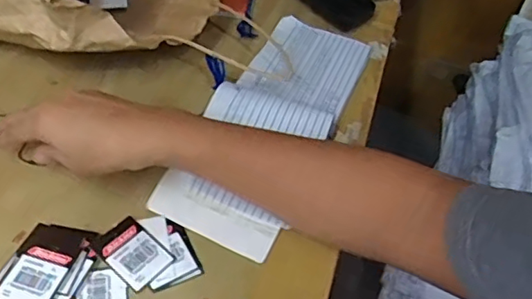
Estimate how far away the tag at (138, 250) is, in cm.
38.9
